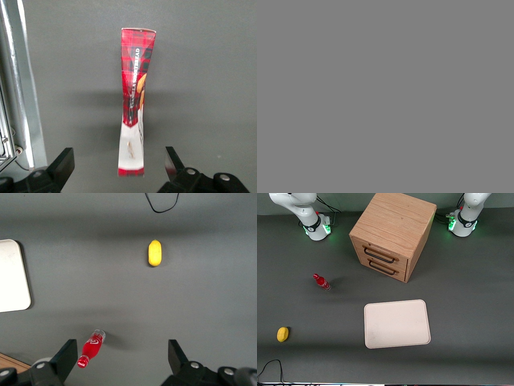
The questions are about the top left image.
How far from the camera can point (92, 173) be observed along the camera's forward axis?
1.164ft

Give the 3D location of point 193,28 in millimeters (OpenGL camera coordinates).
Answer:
(115, 126, -278)

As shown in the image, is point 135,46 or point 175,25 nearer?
point 135,46

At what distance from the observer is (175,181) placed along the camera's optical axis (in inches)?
3.59

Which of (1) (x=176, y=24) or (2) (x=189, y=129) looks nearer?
(1) (x=176, y=24)

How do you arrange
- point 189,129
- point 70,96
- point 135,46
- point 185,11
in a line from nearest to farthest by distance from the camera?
1. point 135,46
2. point 185,11
3. point 70,96
4. point 189,129

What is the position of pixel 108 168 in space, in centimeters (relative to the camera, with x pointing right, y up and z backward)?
(-4.8, -15.9, -35.2)

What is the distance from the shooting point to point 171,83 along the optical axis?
0.995 feet

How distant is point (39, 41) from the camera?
0.905 ft

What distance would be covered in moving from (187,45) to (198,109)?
0.13 meters

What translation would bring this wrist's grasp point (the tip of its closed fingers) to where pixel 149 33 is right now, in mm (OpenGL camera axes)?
(36, 128, -15)

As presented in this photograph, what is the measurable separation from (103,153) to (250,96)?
0.33m

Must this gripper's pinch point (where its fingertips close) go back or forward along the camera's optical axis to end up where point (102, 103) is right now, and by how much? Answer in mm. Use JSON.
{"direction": "forward", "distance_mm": 147}

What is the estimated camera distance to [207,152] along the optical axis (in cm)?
34.7

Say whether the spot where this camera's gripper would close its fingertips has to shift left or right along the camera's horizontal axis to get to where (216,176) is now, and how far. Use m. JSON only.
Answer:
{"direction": "right", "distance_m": 0.067}

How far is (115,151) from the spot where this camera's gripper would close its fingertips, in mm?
188

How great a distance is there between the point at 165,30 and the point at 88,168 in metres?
0.33

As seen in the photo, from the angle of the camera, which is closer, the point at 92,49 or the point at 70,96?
the point at 92,49

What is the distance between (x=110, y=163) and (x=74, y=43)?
26.1 cm

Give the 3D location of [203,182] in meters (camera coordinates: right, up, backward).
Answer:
(0.047, -0.053, -0.098)

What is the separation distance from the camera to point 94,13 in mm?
267

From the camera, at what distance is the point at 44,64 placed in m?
0.29

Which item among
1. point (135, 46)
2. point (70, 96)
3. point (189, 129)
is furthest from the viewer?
point (189, 129)

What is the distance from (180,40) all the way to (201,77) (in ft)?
0.27

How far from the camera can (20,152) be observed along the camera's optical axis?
109.8 centimetres

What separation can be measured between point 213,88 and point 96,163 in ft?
0.97

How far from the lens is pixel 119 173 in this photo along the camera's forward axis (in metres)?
0.23
